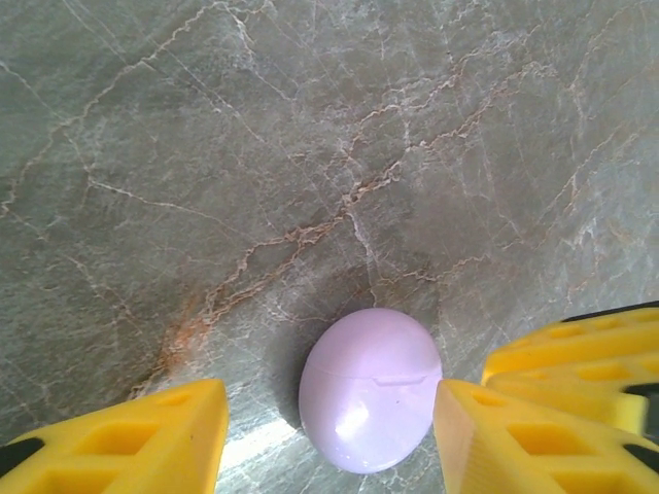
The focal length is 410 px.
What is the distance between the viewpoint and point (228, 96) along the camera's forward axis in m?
0.105

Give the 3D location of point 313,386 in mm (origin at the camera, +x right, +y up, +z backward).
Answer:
(-3, -38, -112)

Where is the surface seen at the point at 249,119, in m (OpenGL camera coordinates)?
(-0.020, 0.034, -0.109)

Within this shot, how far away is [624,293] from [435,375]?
19.2 centimetres

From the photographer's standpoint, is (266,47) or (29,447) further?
(266,47)

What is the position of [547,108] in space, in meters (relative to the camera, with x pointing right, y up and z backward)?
(0.102, 0.064, -0.185)

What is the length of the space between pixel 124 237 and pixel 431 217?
0.103 metres

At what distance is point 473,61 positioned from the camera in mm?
155

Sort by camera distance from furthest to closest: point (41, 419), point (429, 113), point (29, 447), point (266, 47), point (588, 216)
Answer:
point (588, 216) → point (429, 113) → point (266, 47) → point (41, 419) → point (29, 447)

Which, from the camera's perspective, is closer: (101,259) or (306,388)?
(101,259)

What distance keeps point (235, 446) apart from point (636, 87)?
11.03 inches

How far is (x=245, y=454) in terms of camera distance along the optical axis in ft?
0.381

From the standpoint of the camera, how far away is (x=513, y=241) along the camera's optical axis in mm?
178

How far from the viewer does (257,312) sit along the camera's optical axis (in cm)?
11.5

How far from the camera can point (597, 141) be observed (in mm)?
212

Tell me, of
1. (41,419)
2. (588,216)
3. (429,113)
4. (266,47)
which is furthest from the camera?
(588,216)

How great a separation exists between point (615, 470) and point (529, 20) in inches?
7.10

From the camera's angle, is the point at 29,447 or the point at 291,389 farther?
the point at 291,389

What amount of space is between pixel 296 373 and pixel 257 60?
9.0cm

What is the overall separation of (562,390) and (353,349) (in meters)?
0.051

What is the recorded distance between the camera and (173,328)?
102 mm

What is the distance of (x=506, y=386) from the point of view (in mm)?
106

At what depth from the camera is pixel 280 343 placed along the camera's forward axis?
119 mm
